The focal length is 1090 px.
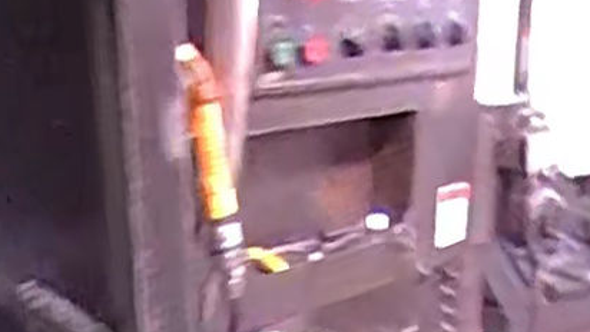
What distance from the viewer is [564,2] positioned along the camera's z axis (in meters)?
1.491

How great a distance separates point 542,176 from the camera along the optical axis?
1.437 metres

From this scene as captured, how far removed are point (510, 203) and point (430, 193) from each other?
0.137m

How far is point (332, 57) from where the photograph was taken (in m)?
1.151

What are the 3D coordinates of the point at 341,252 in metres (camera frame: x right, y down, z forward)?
(0.053, 0.098, 1.237)

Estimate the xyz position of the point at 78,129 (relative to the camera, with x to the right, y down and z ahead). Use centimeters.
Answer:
(-29.8, -5.1, 151.3)

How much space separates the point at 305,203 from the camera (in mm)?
1231

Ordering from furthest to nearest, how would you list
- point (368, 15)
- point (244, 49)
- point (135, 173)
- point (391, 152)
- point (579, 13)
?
point (579, 13)
point (391, 152)
point (368, 15)
point (244, 49)
point (135, 173)

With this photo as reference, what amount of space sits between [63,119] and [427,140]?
1.656 ft

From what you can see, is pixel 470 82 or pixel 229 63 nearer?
pixel 229 63

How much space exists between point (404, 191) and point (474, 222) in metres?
0.137

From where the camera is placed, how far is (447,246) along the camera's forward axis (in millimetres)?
1394

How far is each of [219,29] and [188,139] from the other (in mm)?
198

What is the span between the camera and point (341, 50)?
3.780 feet

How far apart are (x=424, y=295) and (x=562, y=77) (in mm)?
360

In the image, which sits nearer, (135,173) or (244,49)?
(135,173)

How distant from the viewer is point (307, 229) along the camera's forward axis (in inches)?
49.23

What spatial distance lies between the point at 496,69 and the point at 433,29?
138 millimetres

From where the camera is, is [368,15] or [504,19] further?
[504,19]

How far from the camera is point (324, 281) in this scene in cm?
123.8

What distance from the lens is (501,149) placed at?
4.544 ft

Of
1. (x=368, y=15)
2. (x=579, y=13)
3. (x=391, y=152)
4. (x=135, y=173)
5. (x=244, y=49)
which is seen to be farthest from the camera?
(x=579, y=13)

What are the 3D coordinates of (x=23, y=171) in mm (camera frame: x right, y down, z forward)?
(-396, 7, 1618)
